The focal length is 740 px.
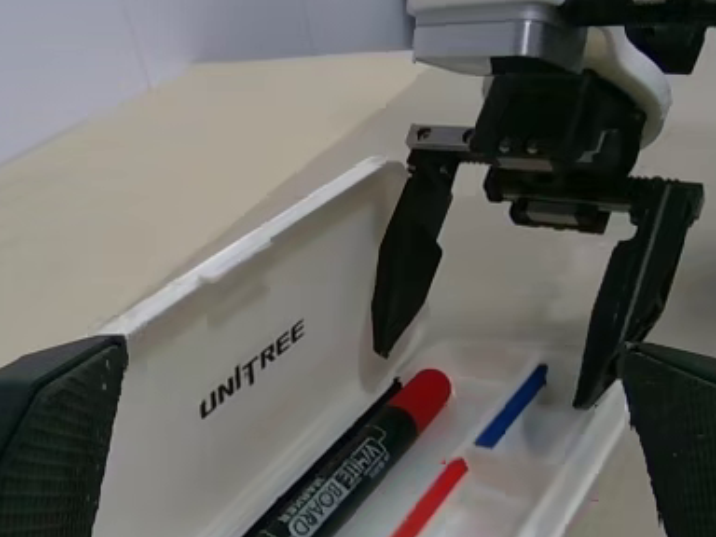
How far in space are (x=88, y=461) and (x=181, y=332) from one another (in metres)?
0.127

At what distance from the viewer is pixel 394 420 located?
26.5 centimetres

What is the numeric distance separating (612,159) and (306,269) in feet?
0.347

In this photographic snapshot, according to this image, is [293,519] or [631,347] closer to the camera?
[631,347]

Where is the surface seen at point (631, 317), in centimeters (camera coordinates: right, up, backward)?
(8.8, -1.6, -24.1)

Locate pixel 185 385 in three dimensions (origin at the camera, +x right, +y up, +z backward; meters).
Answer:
(-0.052, -0.035, -0.218)

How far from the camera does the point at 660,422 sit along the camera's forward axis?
9.3cm

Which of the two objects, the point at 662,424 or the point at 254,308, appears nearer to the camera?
the point at 662,424

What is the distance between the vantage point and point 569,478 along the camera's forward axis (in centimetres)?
24.2

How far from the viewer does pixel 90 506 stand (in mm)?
85

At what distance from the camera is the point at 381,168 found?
0.269 metres

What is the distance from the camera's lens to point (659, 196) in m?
0.242

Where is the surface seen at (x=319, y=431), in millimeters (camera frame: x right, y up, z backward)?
(-15, -63, -282)

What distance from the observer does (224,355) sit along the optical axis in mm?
231

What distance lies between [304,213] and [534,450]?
0.114 metres

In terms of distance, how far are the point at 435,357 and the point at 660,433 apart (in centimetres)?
22.4

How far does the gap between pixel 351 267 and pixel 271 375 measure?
0.171ft

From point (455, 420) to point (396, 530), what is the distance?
0.184 feet

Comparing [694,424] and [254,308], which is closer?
[694,424]

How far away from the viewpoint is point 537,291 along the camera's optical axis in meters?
0.345

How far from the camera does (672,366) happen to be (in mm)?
91
